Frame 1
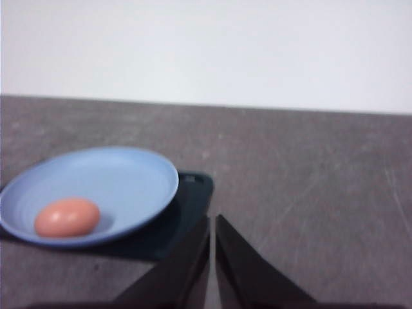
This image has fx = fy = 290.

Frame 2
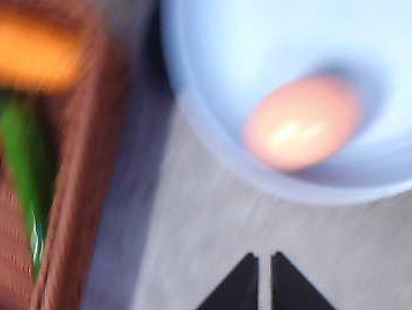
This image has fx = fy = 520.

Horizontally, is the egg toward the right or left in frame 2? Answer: right
